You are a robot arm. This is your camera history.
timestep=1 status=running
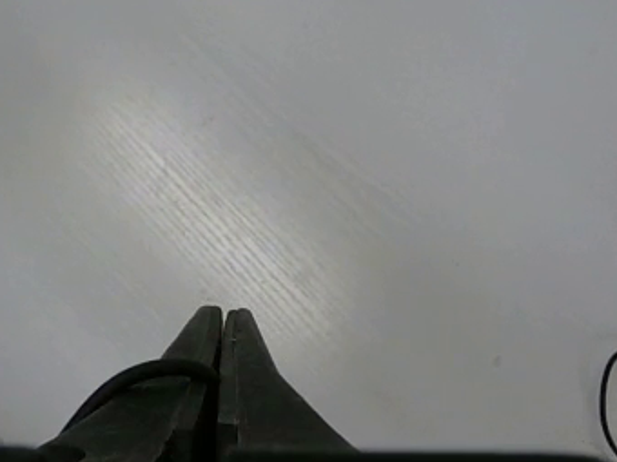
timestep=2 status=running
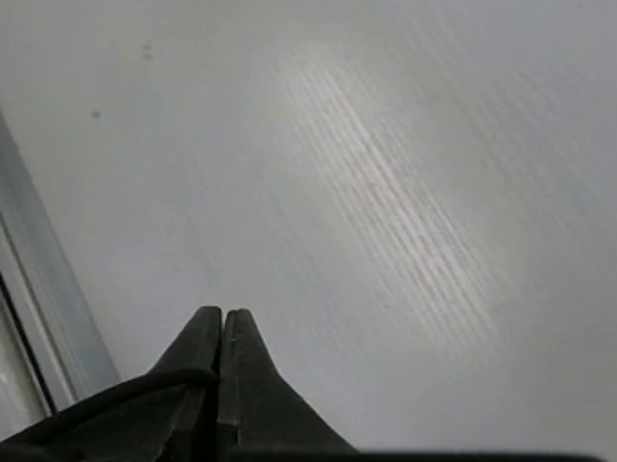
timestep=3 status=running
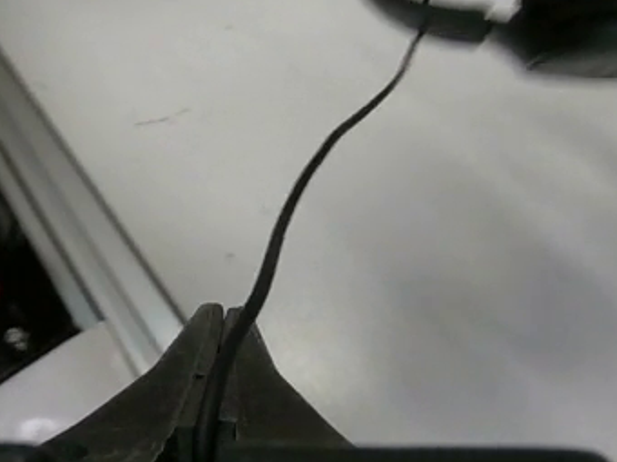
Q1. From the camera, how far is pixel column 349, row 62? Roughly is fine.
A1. approx. 529 mm

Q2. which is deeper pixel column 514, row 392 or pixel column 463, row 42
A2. pixel column 514, row 392

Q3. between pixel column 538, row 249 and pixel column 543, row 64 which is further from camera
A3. pixel column 538, row 249

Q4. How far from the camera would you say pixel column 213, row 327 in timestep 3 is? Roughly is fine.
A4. approx. 128 mm

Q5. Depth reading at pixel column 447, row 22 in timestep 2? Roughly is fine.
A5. approx. 324 mm

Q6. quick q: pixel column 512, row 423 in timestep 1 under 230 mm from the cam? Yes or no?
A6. no

